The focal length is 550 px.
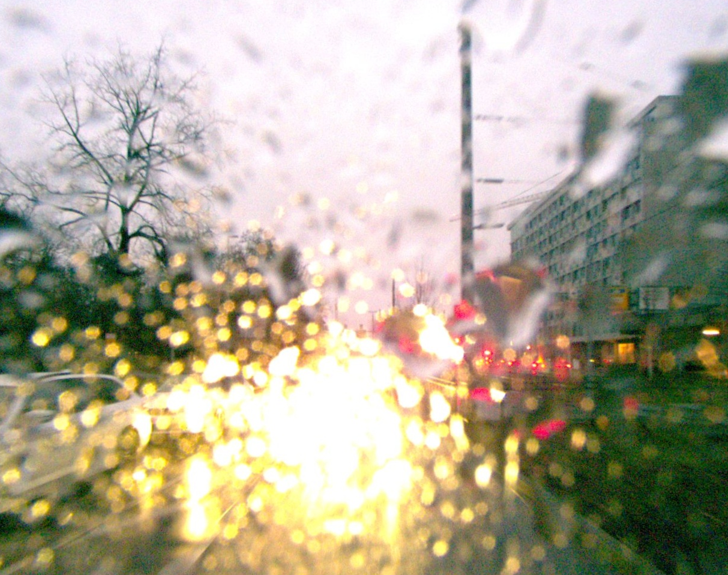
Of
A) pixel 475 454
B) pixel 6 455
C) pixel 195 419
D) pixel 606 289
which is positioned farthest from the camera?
pixel 606 289

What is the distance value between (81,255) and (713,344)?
230ft

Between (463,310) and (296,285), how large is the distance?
128ft

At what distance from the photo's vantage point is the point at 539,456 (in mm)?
8604

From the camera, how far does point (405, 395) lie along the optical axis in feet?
77.5

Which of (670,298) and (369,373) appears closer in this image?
(369,373)

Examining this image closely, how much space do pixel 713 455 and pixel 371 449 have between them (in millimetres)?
10105

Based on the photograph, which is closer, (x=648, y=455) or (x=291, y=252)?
(x=648, y=455)

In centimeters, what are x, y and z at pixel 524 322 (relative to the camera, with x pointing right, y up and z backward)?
(1496, -336, -5082)

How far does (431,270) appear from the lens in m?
30.3

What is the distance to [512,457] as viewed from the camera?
27.7 ft

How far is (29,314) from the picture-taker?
5197cm

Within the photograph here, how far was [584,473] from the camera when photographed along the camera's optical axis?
24.4ft

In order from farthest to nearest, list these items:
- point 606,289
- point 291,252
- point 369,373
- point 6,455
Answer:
1. point 291,252
2. point 606,289
3. point 369,373
4. point 6,455

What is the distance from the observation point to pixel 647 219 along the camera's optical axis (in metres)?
43.4

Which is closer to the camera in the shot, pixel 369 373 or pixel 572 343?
pixel 369 373

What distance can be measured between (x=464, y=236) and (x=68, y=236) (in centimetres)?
2345

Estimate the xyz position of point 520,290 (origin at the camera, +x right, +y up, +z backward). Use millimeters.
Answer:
(12818, -428, -45199)

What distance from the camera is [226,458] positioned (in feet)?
30.6

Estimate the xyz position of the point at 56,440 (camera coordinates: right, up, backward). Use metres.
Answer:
(-3.41, -1.70, -5.90)

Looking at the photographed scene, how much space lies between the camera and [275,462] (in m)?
8.43

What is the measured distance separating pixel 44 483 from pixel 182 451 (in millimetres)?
5214

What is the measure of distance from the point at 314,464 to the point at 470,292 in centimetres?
751
